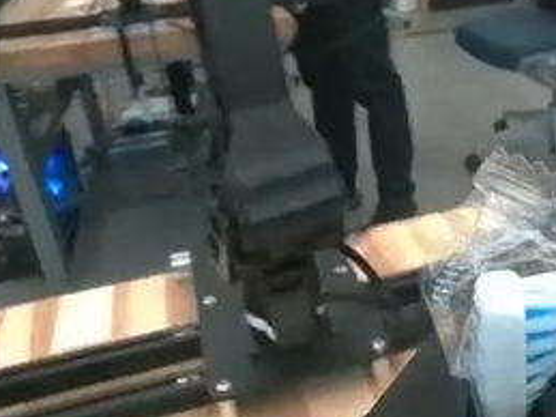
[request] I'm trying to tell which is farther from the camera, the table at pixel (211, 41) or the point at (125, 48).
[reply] That's the point at (125, 48).
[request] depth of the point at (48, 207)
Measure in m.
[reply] 1.855 metres.
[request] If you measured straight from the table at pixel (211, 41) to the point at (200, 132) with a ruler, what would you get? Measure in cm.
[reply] It comes to 236.4 centimetres.
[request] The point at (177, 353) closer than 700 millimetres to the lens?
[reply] Yes.
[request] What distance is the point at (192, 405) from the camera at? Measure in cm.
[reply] It's 48.6 centimetres away.
